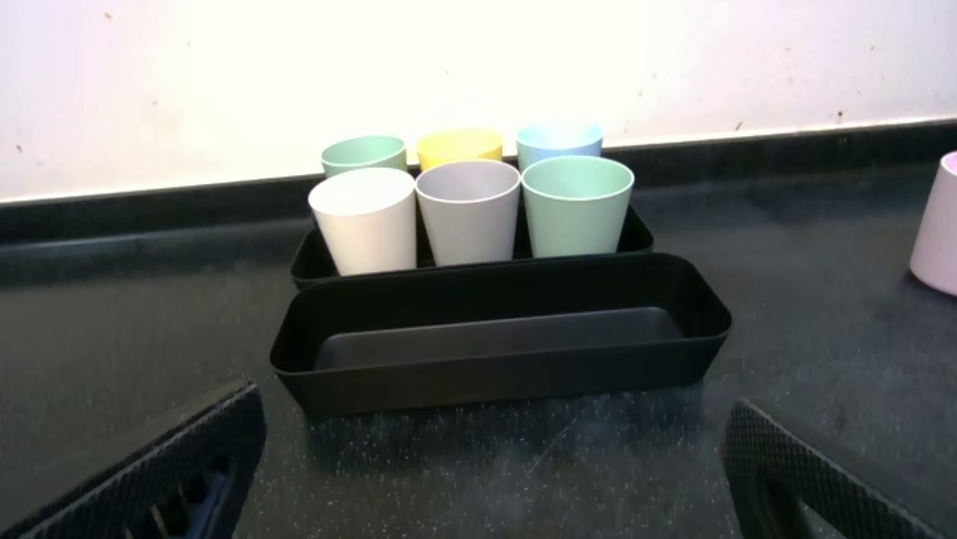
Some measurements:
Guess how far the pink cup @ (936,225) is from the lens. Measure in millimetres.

334 millimetres

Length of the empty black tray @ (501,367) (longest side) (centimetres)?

26.4 centimetres

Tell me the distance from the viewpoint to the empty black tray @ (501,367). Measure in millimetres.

266 millimetres

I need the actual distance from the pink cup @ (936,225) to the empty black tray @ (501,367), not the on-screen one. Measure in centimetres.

32.6 centimetres

